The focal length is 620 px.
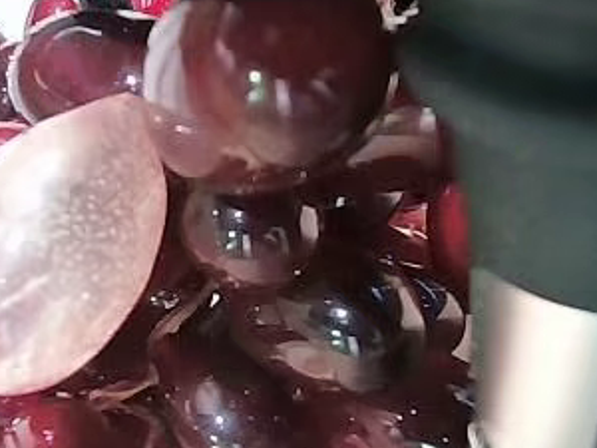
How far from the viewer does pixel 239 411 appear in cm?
9.5

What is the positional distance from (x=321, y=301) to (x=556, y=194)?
4.0 centimetres

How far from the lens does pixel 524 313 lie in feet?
0.248

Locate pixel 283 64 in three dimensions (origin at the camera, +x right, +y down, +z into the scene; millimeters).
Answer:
(-2, -19, 75)

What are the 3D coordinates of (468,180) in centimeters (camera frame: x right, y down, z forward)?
(1.9, -0.5, 7.2)

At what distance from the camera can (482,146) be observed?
0.066 meters

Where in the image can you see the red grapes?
(172,389)

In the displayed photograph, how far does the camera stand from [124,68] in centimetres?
9.5

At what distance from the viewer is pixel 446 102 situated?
0.065 m

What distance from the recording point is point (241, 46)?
7.5 cm

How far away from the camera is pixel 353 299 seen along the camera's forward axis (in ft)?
0.317

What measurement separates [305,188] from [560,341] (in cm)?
4.0

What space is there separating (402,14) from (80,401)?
2.97 inches

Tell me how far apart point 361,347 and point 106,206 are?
0.143ft

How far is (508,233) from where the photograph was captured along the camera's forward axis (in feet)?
0.235
